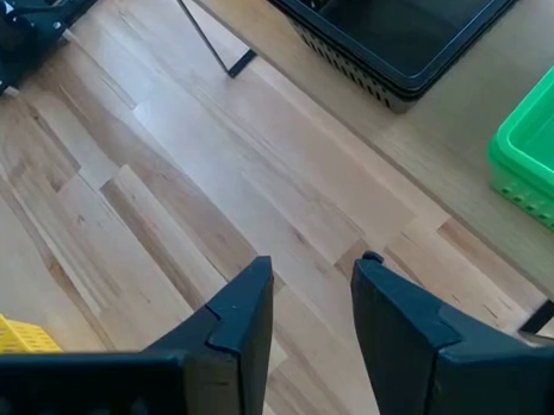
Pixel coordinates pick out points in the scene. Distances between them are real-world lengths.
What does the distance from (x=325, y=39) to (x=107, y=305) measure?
35.3cm

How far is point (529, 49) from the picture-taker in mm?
230

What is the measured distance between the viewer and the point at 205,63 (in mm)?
460

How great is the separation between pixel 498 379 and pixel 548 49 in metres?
0.25

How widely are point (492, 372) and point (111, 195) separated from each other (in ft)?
1.49

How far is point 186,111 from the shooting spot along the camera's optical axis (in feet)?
1.48

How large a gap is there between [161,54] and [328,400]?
431 millimetres

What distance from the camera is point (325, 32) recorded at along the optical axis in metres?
0.19

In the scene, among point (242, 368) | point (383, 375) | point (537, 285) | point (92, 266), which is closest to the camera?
point (242, 368)

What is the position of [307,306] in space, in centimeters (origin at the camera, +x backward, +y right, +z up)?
(-36.8, 2.9, -9.4)

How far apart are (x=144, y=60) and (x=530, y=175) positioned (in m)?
0.46

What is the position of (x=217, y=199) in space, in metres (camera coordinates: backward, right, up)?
(-0.414, -0.064, 0.009)

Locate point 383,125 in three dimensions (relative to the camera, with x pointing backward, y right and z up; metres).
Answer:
(-0.240, 0.066, 0.051)

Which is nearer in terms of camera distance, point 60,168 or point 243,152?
point 243,152

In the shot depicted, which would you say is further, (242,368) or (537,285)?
(537,285)

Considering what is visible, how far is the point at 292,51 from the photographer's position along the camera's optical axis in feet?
0.88

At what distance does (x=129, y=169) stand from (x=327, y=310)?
0.27m

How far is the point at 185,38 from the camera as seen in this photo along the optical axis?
0.47m

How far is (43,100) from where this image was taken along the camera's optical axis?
50.1 centimetres

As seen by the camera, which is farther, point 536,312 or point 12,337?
point 12,337

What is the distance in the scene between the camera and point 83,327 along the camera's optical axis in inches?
16.24

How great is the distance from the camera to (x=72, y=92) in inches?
19.44

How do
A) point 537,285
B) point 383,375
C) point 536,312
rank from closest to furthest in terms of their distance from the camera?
point 383,375
point 537,285
point 536,312
